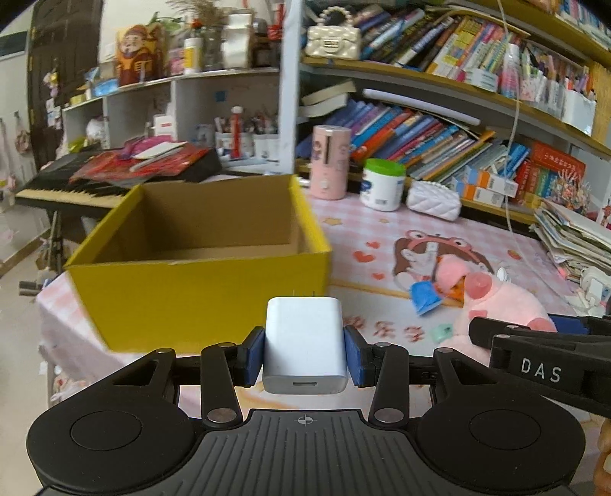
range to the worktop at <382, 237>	20in
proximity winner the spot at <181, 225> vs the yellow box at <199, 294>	the yellow box at <199, 294>
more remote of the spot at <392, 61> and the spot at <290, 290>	the spot at <392, 61>
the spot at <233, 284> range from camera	9in
